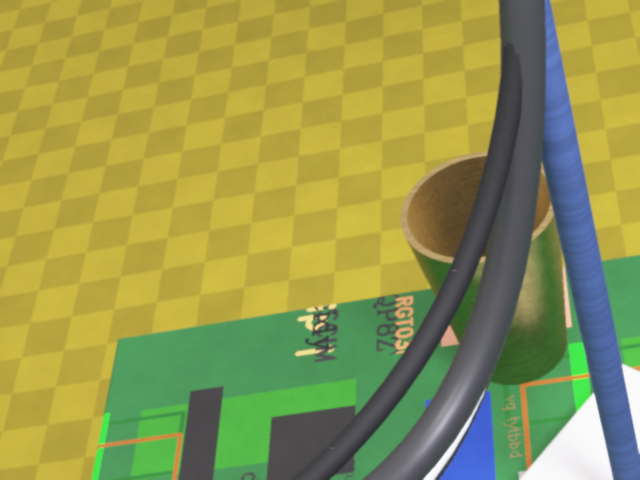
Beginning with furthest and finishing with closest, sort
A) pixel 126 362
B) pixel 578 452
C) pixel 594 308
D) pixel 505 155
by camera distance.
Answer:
pixel 126 362 → pixel 578 452 → pixel 594 308 → pixel 505 155

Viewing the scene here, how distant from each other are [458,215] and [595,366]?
0.16m

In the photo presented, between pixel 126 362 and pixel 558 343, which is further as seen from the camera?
pixel 126 362

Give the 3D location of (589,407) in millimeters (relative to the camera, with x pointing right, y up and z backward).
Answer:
(116, -72, -601)

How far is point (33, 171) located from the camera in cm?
203.2

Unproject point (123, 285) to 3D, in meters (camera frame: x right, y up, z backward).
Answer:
(-0.254, -0.059, -1.800)

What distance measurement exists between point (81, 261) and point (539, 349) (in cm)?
130.3

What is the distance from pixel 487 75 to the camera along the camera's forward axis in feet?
6.23

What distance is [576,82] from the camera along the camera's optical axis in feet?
6.03

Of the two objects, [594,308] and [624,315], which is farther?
[624,315]

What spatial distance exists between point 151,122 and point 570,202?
1.64 metres

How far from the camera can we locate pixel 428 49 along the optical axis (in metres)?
1.98

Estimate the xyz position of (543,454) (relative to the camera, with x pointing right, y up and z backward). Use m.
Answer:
(0.095, -0.091, -0.590)

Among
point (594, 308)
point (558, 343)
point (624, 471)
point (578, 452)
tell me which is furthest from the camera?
point (558, 343)

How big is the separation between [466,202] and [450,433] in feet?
0.72

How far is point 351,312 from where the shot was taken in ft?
2.30

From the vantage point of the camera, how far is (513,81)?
39.5 cm

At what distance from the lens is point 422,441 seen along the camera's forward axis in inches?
16.72

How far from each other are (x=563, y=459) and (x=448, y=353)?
0.10 m

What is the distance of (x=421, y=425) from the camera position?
42.8 centimetres

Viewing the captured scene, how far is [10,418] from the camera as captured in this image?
1.69 meters

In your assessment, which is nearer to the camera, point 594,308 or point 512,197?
point 512,197

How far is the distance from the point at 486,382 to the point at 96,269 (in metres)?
1.45
